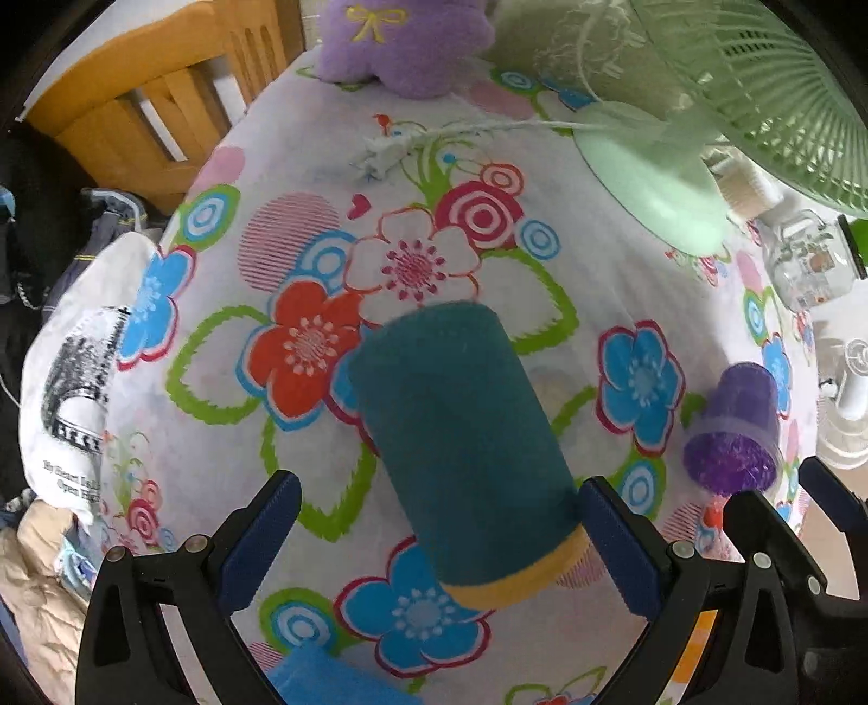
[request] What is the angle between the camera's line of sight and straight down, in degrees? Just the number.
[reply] 14
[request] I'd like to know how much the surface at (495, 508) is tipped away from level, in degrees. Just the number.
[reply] 12
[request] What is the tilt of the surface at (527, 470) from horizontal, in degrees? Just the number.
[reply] 17
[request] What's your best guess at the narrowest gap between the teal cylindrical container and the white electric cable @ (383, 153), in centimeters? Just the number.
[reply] 10.9
